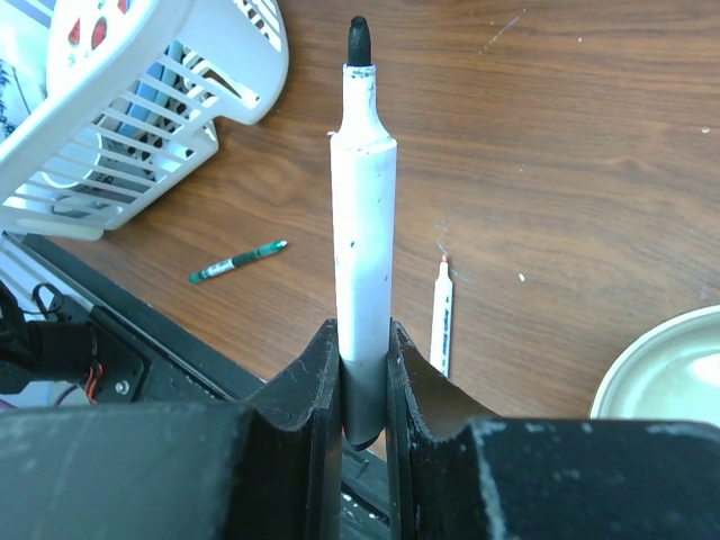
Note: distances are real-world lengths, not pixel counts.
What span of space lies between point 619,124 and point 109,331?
0.520 m

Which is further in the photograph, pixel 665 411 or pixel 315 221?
pixel 315 221

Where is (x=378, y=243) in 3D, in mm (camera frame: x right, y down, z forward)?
(2, -7, 92)

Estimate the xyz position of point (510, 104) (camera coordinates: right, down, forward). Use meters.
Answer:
(0.105, -0.129, 0.328)

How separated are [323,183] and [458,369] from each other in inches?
7.84

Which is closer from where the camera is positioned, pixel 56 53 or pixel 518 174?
pixel 518 174

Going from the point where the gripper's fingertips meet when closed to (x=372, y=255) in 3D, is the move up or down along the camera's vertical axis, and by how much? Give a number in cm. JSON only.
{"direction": "up", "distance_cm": 2.2}

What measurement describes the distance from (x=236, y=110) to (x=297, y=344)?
0.716 feet

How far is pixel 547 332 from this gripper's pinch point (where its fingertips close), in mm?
185

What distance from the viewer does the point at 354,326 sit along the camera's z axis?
10.3cm

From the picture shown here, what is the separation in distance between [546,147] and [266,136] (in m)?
0.265

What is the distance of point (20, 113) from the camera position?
0.451 m

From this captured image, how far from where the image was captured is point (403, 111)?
0.370 m

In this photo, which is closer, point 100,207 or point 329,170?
point 329,170

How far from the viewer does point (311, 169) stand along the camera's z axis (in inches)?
15.92

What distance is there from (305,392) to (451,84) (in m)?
0.329

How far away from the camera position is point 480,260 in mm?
319

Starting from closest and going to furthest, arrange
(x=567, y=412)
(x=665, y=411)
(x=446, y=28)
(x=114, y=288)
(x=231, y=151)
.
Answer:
1. (x=665, y=411)
2. (x=567, y=412)
3. (x=446, y=28)
4. (x=231, y=151)
5. (x=114, y=288)

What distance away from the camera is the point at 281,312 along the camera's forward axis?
39.3 cm

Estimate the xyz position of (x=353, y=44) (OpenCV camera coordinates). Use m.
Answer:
(-0.003, -0.040, 0.076)

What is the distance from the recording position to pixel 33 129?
325 millimetres

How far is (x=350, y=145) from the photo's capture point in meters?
0.080

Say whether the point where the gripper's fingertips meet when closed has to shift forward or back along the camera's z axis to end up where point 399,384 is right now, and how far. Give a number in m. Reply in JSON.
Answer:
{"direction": "back", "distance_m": 0.058}

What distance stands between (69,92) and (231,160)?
0.162 metres

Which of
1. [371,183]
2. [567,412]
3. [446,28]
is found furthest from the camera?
[446,28]

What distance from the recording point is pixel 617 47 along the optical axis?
0.300 metres

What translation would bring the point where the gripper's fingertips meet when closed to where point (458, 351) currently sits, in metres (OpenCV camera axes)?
(0.065, 0.035, 0.166)
